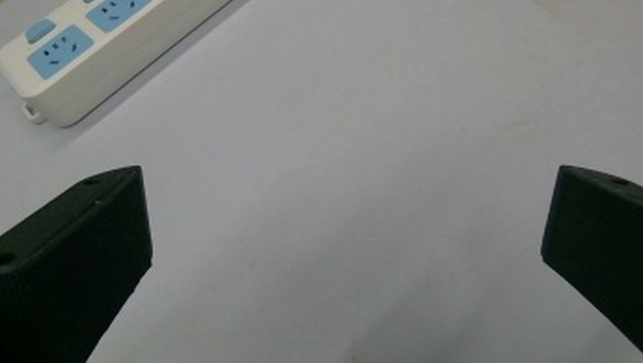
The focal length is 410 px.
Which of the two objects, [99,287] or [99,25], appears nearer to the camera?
[99,287]

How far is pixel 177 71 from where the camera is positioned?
0.242 meters

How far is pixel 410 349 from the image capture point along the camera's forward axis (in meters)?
0.141

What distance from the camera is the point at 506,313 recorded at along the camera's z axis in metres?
0.140

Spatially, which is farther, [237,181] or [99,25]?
[99,25]

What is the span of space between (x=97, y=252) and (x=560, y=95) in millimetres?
187

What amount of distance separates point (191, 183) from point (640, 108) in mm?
201

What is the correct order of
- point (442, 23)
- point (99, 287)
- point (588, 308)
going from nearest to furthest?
point (99, 287) → point (588, 308) → point (442, 23)

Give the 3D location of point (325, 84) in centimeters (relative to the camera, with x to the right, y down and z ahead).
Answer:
(0.2, -5.1, 21.1)

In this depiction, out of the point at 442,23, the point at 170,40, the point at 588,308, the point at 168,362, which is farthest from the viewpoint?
the point at 170,40

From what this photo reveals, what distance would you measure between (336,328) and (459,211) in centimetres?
6.6

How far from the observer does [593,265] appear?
0.081 meters

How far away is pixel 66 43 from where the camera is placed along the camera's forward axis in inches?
9.09

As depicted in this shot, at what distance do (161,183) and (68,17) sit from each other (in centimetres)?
13.7

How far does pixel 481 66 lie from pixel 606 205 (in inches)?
5.33

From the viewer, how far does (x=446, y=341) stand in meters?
0.140

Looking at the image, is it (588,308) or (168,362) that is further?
(168,362)

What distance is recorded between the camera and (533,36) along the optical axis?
0.198 m

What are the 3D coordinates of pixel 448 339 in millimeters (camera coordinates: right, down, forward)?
(43, 54, 140)

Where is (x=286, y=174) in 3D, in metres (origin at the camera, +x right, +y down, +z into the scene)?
(-0.016, -0.004, 0.188)

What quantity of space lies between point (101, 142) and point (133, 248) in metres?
0.169

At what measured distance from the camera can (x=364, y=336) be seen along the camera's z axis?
5.75 inches

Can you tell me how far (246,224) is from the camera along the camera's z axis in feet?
0.588
